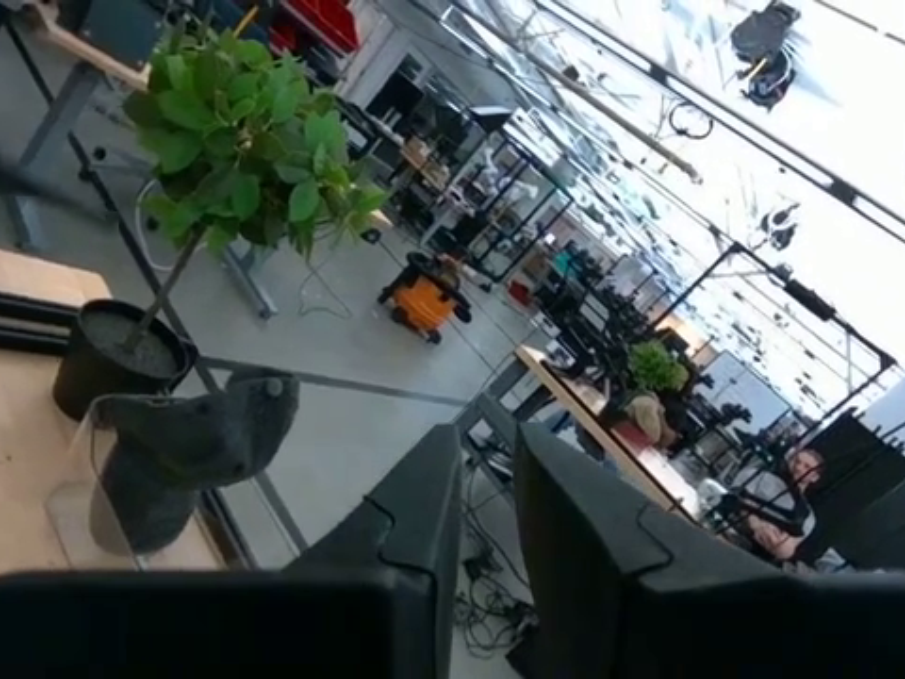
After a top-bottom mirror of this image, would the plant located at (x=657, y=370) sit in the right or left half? right
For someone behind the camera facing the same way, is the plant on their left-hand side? no
